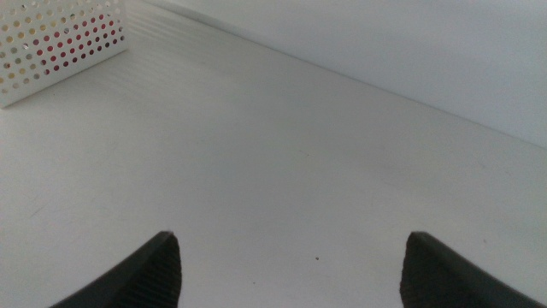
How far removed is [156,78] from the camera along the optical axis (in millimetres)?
630

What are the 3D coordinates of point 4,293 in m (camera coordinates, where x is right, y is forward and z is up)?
(-0.251, 0.360, -0.131)

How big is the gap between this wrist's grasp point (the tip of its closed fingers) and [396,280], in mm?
307

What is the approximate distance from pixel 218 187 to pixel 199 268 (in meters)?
0.108

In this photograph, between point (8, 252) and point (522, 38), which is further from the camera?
point (522, 38)

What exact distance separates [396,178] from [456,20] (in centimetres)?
23.5

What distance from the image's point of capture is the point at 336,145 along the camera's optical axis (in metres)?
0.534

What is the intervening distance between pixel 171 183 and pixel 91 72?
293 millimetres

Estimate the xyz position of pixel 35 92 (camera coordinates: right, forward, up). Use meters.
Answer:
(-0.358, 0.585, 0.091)

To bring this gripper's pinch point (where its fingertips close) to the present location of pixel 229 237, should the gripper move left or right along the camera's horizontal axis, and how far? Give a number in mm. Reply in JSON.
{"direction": "left", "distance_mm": 54}

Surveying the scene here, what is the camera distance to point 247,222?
43.2 cm

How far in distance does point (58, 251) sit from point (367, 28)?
0.520m

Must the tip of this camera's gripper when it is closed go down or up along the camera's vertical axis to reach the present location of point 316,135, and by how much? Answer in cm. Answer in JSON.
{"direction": "up", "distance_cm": 5.7}

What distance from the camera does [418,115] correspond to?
59.4 cm

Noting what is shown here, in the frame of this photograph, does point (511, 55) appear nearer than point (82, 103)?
Yes

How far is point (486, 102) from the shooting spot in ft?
1.864

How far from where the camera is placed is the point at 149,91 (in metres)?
0.602

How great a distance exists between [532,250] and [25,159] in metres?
0.602

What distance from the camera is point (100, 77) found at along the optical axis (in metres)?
0.626

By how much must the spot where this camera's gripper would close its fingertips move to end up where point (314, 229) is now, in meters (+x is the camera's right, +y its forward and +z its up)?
(0.039, 0.309, -0.053)

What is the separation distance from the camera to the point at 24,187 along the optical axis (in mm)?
454

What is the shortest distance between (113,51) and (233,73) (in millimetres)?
211

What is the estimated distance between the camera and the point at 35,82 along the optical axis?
22.55 inches

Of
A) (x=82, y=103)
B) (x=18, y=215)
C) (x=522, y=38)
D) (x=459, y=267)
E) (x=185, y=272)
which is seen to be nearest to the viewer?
(x=459, y=267)

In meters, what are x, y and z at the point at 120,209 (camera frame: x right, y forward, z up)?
(-0.173, 0.439, -0.063)

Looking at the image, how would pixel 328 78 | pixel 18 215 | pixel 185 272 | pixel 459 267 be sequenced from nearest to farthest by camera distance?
pixel 459 267
pixel 185 272
pixel 18 215
pixel 328 78
